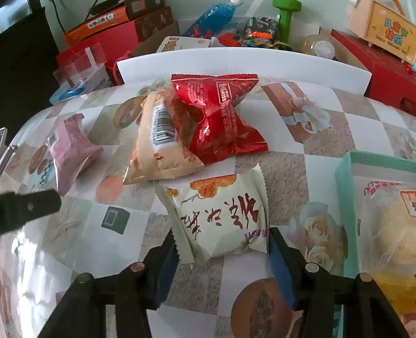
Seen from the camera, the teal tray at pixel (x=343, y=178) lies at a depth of 11.8 cm.
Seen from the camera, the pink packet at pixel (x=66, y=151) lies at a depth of 15.1 cm.
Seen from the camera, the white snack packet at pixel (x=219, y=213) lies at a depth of 11.3 cm.
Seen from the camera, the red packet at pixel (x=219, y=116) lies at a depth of 12.8 cm.
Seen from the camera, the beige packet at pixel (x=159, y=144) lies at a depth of 13.2 cm.
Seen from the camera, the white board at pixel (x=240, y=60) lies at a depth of 23.1 cm.
